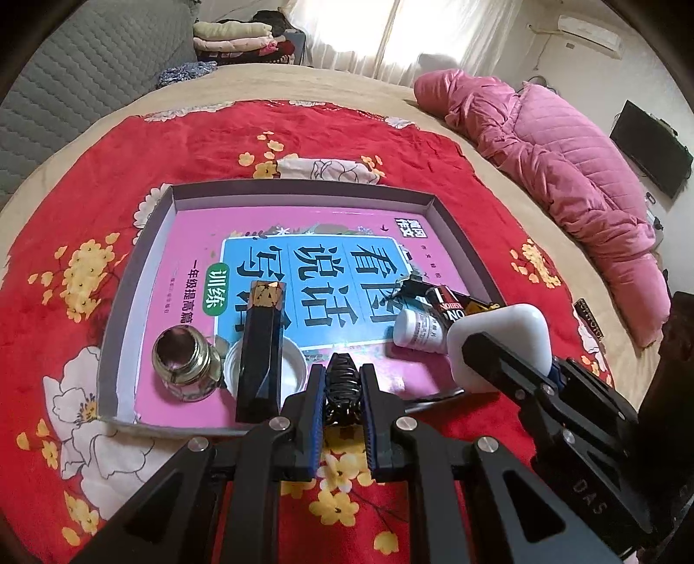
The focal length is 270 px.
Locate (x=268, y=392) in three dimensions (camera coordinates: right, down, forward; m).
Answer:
(-0.036, 0.043, 0.119)

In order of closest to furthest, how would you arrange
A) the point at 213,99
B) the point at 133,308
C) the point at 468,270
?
the point at 133,308 → the point at 468,270 → the point at 213,99

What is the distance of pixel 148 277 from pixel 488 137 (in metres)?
0.86

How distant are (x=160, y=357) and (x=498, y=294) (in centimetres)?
25.8

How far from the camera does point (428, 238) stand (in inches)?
10.94

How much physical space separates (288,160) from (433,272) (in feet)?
0.72

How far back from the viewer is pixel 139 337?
0.485 feet

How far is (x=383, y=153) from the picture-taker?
401mm

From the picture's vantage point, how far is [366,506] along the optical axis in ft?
0.42

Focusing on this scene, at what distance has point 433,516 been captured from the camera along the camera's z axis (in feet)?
0.14

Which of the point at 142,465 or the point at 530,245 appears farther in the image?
the point at 530,245

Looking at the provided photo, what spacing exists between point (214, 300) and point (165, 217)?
0.11 meters

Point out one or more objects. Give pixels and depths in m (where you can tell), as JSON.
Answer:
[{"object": "red floral blanket", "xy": [87, 165]}, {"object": "shallow grey tray", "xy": [130, 278], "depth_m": 0.150}]

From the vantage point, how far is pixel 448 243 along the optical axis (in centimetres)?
27.0

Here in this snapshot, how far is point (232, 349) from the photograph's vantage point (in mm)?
148

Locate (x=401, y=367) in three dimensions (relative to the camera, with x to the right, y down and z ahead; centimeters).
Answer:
(4.0, 4.5, 18.3)

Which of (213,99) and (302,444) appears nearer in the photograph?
(302,444)

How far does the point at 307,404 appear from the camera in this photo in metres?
0.09
